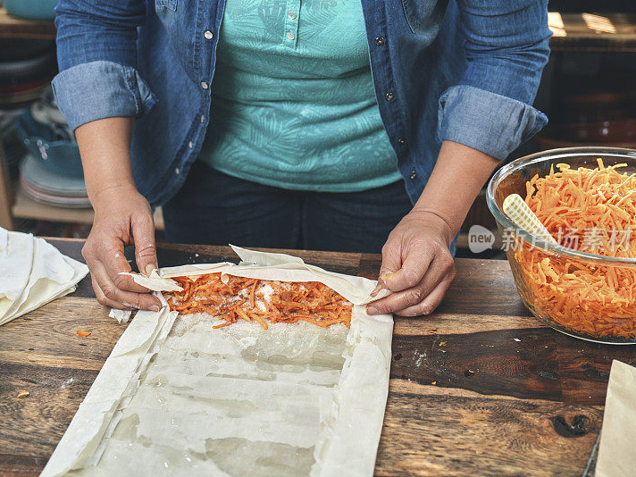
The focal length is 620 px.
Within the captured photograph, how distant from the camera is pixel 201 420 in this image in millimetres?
857

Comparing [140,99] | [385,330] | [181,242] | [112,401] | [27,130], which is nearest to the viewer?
[112,401]

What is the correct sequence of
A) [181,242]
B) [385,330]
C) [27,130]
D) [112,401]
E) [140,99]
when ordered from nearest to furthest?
[112,401]
[385,330]
[140,99]
[181,242]
[27,130]

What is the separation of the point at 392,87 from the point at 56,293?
764mm

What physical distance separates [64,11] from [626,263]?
45.7 inches

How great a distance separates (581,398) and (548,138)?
1682 millimetres

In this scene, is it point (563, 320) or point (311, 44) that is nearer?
point (563, 320)

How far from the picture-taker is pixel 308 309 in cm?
109

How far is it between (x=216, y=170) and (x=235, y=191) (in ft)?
0.23

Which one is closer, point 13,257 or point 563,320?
point 563,320

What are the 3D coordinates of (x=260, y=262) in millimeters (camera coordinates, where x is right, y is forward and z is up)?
(-113, 1207, -46)

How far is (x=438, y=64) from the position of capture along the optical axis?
1397 mm

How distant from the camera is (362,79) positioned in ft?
4.26

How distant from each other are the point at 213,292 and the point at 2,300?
37cm

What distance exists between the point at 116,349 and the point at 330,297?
38 cm

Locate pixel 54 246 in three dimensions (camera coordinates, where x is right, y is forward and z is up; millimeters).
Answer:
(-544, 1264, -17)

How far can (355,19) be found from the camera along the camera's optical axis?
1.18 meters

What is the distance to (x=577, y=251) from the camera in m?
0.93

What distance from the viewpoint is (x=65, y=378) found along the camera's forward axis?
0.94 m

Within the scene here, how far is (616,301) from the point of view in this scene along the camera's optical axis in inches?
36.8

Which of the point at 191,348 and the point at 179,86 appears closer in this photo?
the point at 191,348

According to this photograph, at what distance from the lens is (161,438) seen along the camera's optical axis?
32.7 inches

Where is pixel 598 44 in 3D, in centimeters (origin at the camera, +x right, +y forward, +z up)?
(92, 203, 63)
